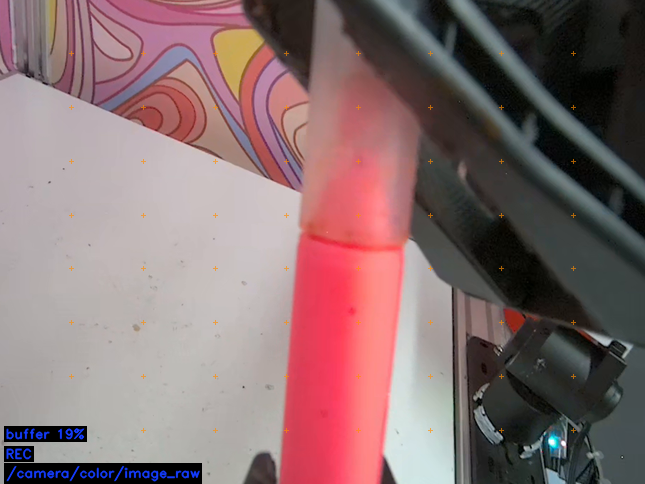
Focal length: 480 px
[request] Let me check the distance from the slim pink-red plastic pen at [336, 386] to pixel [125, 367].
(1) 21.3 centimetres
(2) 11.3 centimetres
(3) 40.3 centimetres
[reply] 3
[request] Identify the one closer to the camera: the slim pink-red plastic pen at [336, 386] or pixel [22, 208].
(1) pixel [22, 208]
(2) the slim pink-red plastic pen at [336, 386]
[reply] 2
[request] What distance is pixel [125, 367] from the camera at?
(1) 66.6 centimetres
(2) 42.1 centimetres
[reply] 2
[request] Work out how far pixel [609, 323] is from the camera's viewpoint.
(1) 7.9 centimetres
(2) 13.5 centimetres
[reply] 1
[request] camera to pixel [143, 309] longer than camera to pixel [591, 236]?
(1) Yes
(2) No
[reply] 1
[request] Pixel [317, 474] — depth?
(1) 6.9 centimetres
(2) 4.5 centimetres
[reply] 1
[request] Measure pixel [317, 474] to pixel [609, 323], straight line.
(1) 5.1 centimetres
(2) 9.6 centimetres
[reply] 1
